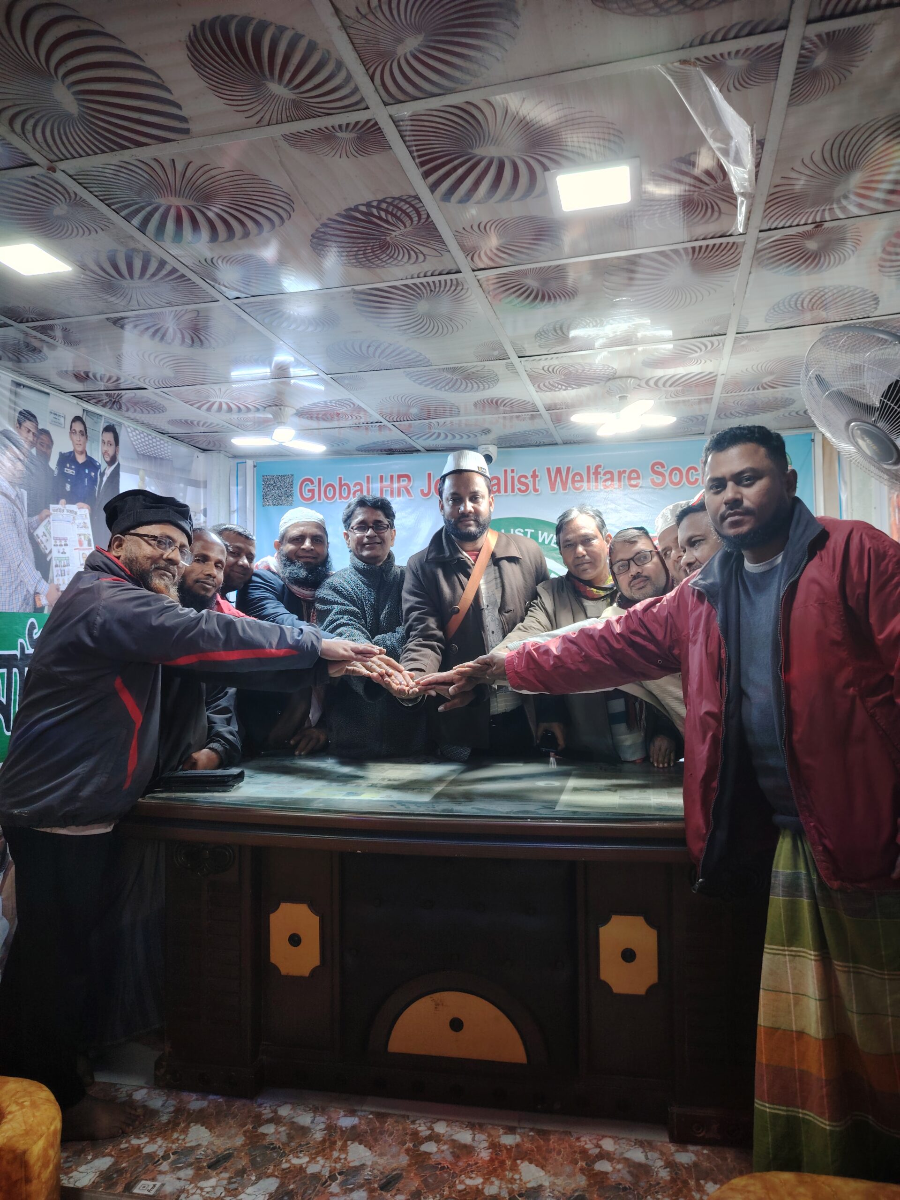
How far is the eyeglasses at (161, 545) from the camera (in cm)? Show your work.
Endpoints: (131, 531), (189, 564)
Real size ≈ 16.7 cm
Apparent size = sqrt((189 - 131)^2 + (564 - 531)^2) = 67 px
Focal length ≈ 830 px
Depth = focal length * real size / apparent size = 830 * 16.7 / 67 = 206.9 cm
